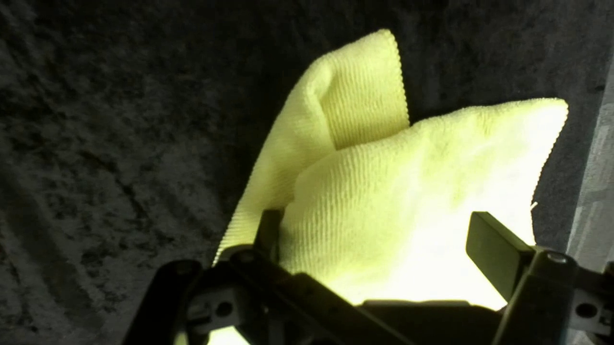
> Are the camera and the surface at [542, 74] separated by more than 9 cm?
yes
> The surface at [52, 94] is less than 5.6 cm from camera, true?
no
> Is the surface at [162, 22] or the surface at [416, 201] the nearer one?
Looking at the surface at [162, 22] and the surface at [416, 201], what sits nearer the lens is the surface at [162, 22].
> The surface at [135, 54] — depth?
From where the picture was taken, the surface at [135, 54] is about 13.8 cm away.
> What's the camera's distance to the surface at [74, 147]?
In this image, the depth of the surface at [74, 147] is roughly 14.9 cm.
